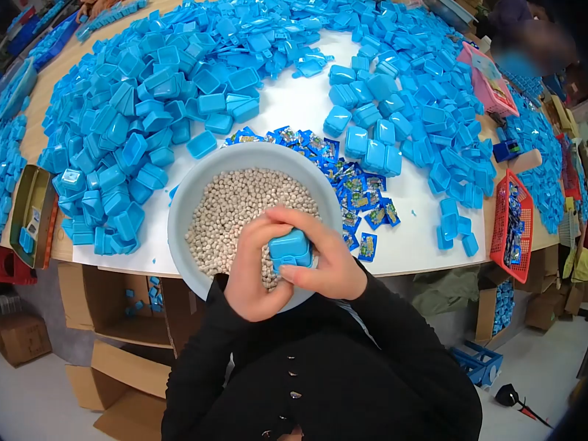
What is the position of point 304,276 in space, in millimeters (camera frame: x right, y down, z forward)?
(10, 55, 217)

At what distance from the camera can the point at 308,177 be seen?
0.357 meters

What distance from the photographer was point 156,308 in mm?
954

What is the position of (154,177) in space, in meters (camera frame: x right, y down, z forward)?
(-0.263, -0.083, 0.365)

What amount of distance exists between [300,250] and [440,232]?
1.279ft

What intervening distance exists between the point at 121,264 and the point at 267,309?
35.2 cm

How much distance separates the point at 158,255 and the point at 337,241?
34.4 centimetres

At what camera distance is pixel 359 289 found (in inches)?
9.84

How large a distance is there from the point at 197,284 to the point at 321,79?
1.674 feet

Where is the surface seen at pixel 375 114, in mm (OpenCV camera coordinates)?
(180, -227, 429)

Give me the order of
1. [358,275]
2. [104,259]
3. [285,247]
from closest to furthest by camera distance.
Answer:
1. [285,247]
2. [358,275]
3. [104,259]

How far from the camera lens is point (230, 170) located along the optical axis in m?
0.372

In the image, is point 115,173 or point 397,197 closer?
point 115,173

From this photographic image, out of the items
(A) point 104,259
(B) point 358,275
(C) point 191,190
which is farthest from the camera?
(A) point 104,259

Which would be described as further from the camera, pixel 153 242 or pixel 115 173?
pixel 153 242

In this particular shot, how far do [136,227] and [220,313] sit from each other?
26.3cm

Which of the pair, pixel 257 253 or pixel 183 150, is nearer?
pixel 257 253

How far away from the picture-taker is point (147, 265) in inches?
14.87

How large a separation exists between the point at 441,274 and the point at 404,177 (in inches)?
29.10

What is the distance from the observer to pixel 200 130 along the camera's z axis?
0.424m

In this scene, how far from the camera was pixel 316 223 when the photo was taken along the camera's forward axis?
23.6 centimetres

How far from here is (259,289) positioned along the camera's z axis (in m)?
0.234

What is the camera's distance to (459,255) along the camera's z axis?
0.455 metres
